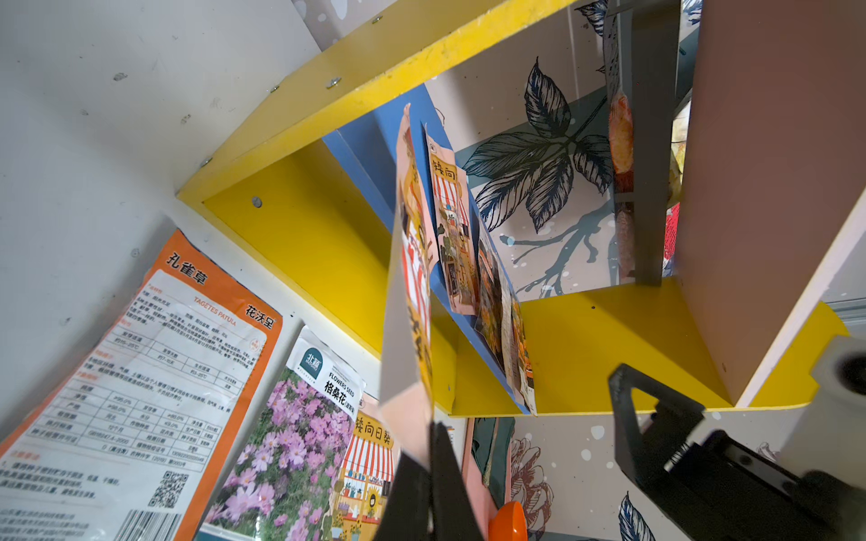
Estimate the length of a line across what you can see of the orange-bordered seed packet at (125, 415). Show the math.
Physical size ≈ 10.6 cm
Edges: (73, 372), (214, 488)
Apparent size = √((214 − 73)² + (488 − 372)²) = 183 px
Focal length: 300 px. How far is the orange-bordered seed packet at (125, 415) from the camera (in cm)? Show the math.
Distance from the camera = focal length × physical size ÷ apparent size = 300 × 10.6 ÷ 183 = 17.4 cm
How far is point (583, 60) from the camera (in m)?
0.449
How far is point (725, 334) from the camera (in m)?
0.365
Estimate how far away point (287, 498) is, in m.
0.243
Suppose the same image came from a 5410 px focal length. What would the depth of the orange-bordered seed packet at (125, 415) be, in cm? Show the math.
Distance from the camera = focal length × physical size ÷ apparent size = 5410 × 10.6 ÷ 183 = 313.4 cm
